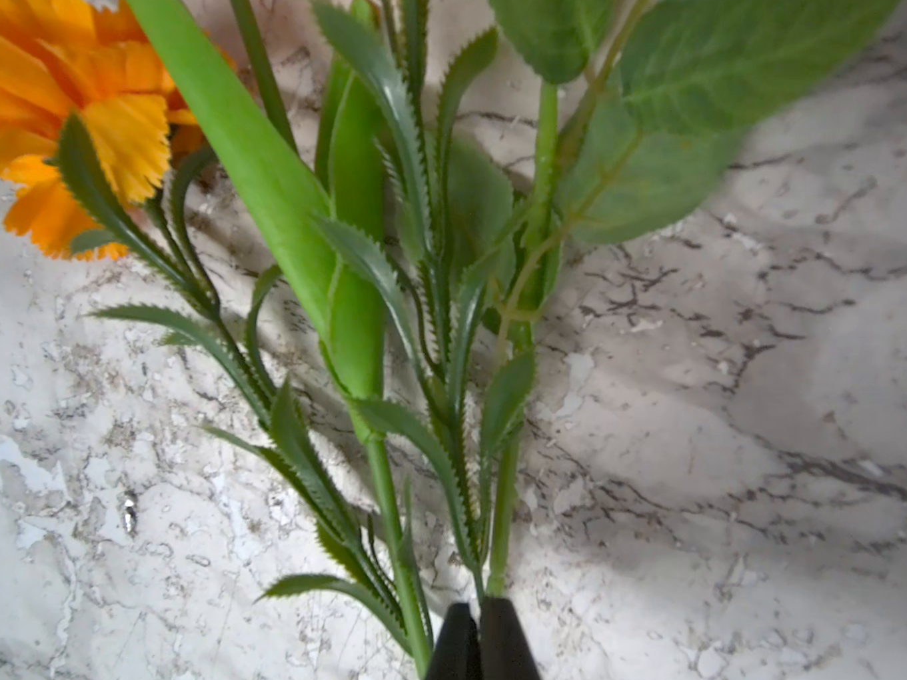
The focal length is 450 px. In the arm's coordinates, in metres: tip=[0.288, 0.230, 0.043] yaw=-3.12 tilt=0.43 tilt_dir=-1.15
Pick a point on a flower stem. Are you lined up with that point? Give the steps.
Flower stem: at (377, 452)
Going straight down, the gripper lands at: (488, 564)
Gap right in the image ≈ -0.028 m
Gap up in the image ≈ 0.030 m
Image right, in the arm's axes = (cos(yaw), sin(yaw)) = (cos(-3.12), sin(-3.12)) = (-1.000, -0.022)
Image up, in the arm's axes = (-sin(yaw), cos(yaw)) = (0.022, -1.000)
Move = gap right * image right + gap up * image up = -0.028 * (-1.000, -0.022) + 0.030 * (0.022, -1.000) = (0.029, -0.029) m
Target = tip + move = (0.288, 0.230) + (0.029, -0.029) = (0.317, 0.201) m
Distance to move = sqrt(0.029^2 + (-0.029)^2) = 0.041 m
Lined up (within 0.02 m)? 0.041 >= 0.02, so no
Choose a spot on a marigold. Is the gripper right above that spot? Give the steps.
Marigold: at (21, 57)
Going straight down, the gripper lands at: (488, 564)
Gap right in the image ≈ -0.099 m
Gap up in the image ≈ 0.114 m
Image right, in the arm's axes = (cos(yaw), sin(yaw)) = (cos(-3.12), sin(-3.12)) = (-1.000, -0.022)
Image up, in the arm's axes = (-sin(yaw), cos(yaw)) = (0.022, -1.000)
Move = gap right * image right + gap up * image up = -0.099 * (-1.000, -0.022) + 0.114 * (0.022, -1.000) = (0.102, -0.112) m
Target = tip + move = (0.288, 0.230) + (0.102, -0.112) = (0.390, 0.118) m
Distance to move = sqrt(0.102^2 + (-0.112)^2) = 0.151 m
Lined up (within 0.02 m)? 0.151 >= 0.02, so no
